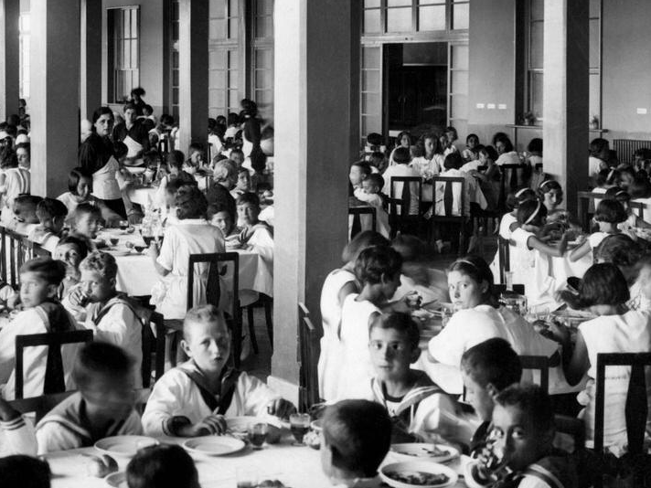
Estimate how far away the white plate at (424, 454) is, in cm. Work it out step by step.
Edges: (391, 446), (459, 456)
True size ≈ 19.2 cm
Apparent size = √((459 - 391)² + (456 - 446)²) = 69 px
Focal length ≈ 1320 px
Distance = focal length · true size / apparent size = 1320 · 19.2 / 69 = 367.3 cm
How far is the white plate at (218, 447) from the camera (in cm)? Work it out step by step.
Edges: (183, 446), (246, 446)
True size ≈ 18.0 cm
Apparent size = 246 - 183 = 63 px
Distance = focal length · true size / apparent size = 1320 · 18.0 / 63 = 377.1 cm
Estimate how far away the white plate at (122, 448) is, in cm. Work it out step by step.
Edges: (94, 451), (159, 441)
True size ≈ 18.3 cm
Apparent size = √((159 - 94)² + (451 - 441)²) = 66 px
Distance = focal length · true size / apparent size = 1320 · 18.3 / 66 = 366.0 cm
